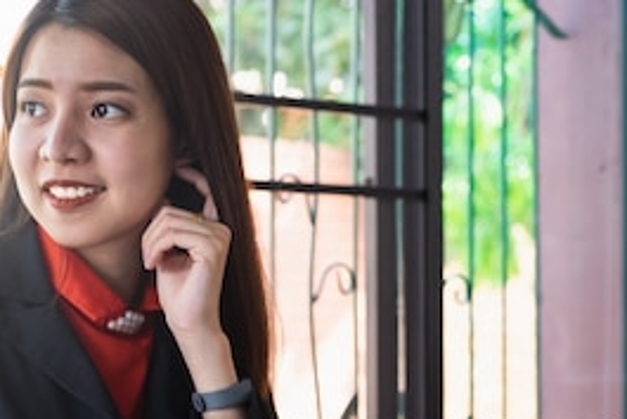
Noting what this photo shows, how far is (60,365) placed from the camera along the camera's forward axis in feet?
5.96

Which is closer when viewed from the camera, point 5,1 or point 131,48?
point 131,48

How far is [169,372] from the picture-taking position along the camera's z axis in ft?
6.30

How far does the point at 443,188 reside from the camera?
3.96 metres

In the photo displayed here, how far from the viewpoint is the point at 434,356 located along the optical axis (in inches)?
152

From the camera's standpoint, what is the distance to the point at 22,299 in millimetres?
1850

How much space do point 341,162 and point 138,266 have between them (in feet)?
6.17

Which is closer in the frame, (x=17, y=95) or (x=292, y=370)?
(x=17, y=95)

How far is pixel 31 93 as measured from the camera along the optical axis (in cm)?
194

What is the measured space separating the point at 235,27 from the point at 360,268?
23.3 inches

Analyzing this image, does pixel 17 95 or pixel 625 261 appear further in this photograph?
pixel 625 261

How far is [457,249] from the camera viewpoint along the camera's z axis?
13.2ft

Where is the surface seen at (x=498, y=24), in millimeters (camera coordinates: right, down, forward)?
(432, -431, 4164)

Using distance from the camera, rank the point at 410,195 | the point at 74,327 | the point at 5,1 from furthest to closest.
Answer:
1. the point at 410,195
2. the point at 5,1
3. the point at 74,327

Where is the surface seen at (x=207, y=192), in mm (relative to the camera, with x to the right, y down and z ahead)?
(-122, -19, 2009)

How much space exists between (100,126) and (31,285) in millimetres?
197

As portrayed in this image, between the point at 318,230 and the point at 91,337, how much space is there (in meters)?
1.89

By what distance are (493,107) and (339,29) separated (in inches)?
18.6

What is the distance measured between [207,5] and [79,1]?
164cm

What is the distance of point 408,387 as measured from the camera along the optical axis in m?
3.85

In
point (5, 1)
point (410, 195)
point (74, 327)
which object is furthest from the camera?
point (410, 195)

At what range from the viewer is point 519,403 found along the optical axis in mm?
4168

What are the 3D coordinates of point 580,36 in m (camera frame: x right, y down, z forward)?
(0.66, -0.42, 4.38)
